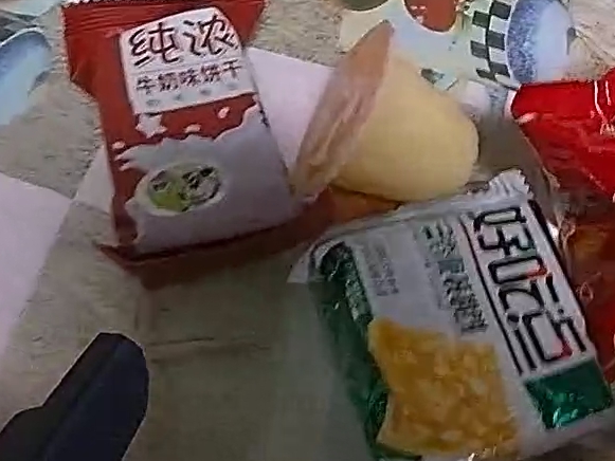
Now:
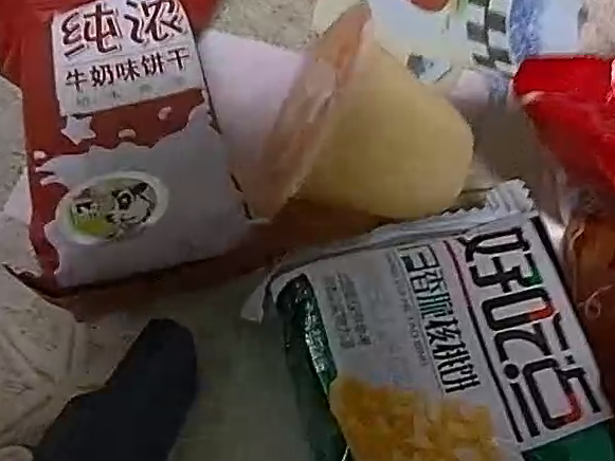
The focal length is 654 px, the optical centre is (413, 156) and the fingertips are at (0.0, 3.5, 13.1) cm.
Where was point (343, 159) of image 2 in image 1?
[371, 152]
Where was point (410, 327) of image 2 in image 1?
[430, 281]
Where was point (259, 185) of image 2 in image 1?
[304, 172]
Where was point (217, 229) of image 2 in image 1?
[271, 206]
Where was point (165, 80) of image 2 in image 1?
[221, 86]
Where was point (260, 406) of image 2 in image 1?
[305, 356]
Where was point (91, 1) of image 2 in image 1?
[153, 20]
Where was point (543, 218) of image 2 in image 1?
[538, 201]
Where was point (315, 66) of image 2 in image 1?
[345, 77]
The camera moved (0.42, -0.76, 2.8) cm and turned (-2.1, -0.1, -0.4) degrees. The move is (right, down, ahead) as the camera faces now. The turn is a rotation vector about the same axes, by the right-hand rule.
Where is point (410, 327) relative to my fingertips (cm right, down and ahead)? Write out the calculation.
In image 1: (430, 281)
Lens distortion: small
Corrected for the turn = (430, 281) rotated by (2.1, 0.1, 0.4) degrees = (430, 256)
Parallax in y = 256 - 327 = -71 px
Pixels from centre = 256 - 156 = 100 px
Depth = (focal length * move down - pixels from centre * move ahead) / parallax = (654 * (-0.76) - 100 * 2.8) / (-71) = (-497.04 - 280) / (-71) = -777.04 / (-71) = 10.9 cm
Right of the camera = (x - centre x) * depth / focal length = (410 - 413) * 10.9 / 654 = -0.1 cm
Down from the camera = (y - centre y) * depth / focal length = (327 - 156) * 10.9 / 654 = 2.9 cm
From the fingertips = (right, down, depth) - fingertips = (-0.1, 2.9, 10.9) - (0.0, 3.5, 13.1) = (-0.1, -0.6, -2.2) cm
Would closing now pinch that exact spot? maybe
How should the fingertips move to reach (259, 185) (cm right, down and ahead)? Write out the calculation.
In image 1: (304, 172)
Lens distortion: small
Corrected for the turn = (304, 172) rotated by (2.1, 0.1, 0.4) degrees = (305, 147)
Parallax in x = 305 - 259 = 46 px
Pixels from centre = 305 - 413 = -108 px
Depth = (focal length * move right - pixels from centre * move ahead) / parallax = (654 * 0.42 - (-108) * 2.8) / 46 = (274.68 - (-302.4)) / 46 = 577.08 / 46 = 12.5 cm
Right of the camera = (x - centre x) * depth / focal length = (259 - 413) * 12.5 / 654 = -2.9 cm
Down from the camera = (y - centre y) * depth / focal length = (185 - 156) * 12.5 / 654 = 0.6 cm
From the fingertips = (right, down, depth) - fingertips = (-2.9, 0.6, 12.5) - (0.0, 3.5, 13.1) = (-2.9, -2.9, -0.6) cm
Would closing now pinch that exact spot? no
